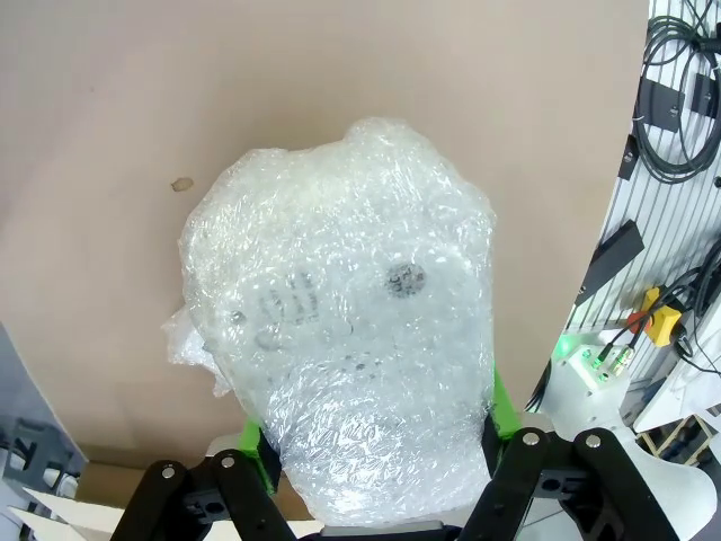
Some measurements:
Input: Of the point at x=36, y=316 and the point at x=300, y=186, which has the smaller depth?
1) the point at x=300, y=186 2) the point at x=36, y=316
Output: 1
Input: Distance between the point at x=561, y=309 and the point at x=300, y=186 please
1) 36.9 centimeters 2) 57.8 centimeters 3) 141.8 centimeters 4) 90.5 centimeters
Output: 1
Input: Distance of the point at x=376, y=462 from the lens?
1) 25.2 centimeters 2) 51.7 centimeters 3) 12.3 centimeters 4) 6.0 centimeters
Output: 3
